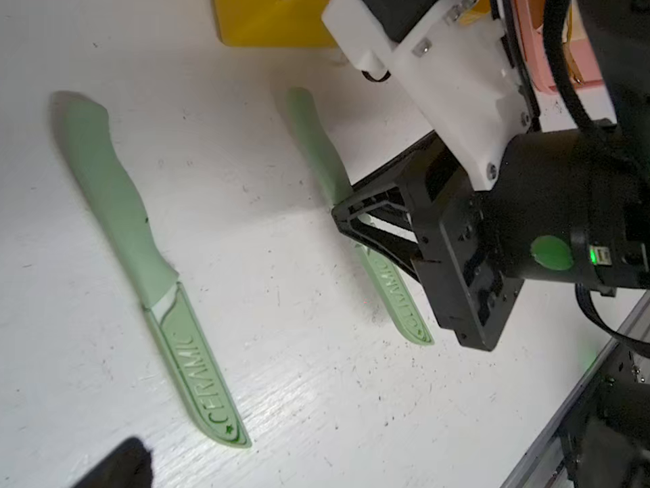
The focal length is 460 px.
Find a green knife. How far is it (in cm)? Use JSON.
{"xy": [112, 197], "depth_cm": 20.1}
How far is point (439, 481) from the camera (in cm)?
33.0
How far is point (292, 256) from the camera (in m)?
0.263
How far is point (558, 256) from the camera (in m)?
0.164
